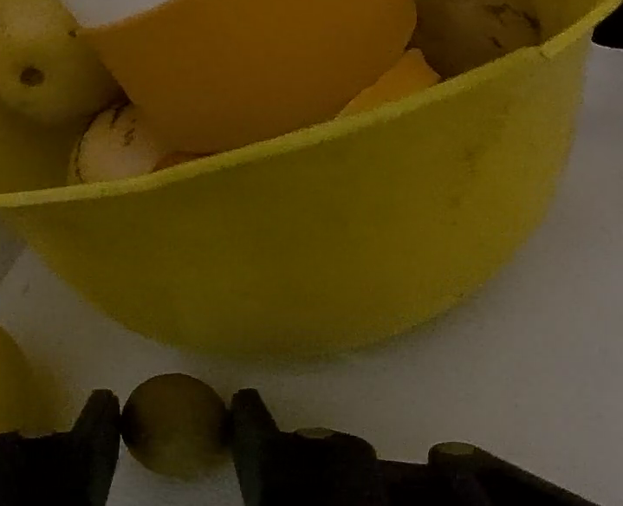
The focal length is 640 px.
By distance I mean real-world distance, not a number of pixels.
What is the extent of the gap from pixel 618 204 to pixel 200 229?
144mm

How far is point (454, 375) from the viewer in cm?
16.5

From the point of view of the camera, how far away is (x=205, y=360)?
18.4 cm

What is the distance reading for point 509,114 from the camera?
0.10 m

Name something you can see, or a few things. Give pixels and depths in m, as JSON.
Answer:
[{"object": "yellow bowl", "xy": [298, 262], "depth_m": 0.120}, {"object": "small olive-green fruit", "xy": [175, 424], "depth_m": 0.140}]

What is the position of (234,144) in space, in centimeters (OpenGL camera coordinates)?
(-1.7, 2.5, -14.5)

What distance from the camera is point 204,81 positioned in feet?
0.44

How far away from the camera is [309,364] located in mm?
178

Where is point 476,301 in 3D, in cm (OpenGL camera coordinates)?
(4.7, -1.4, -17.9)

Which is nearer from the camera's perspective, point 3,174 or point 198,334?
point 198,334

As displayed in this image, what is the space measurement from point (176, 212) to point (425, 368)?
0.09 meters

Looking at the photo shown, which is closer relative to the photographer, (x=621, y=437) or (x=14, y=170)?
(x=621, y=437)

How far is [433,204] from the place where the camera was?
0.380ft

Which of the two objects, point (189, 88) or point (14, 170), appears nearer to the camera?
point (189, 88)

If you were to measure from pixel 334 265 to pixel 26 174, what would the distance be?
0.11 m

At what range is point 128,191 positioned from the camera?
0.09 m

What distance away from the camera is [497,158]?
0.12 meters

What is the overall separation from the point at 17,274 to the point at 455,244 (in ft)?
0.56
